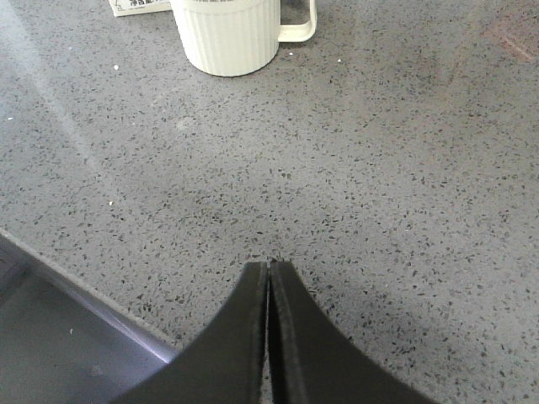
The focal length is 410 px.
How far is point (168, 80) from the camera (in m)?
0.315
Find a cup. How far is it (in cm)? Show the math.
Location: (231, 37)
Edge pixels: (181, 38), (309, 38)
Size in the image = 309 - 181 = 128 px
Actual size: about 9.4 cm
Depth = focal length * actual size / size in the image = 410 * 9.4 / 128 = 30.1 cm
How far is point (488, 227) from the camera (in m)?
0.235
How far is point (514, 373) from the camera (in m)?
0.192
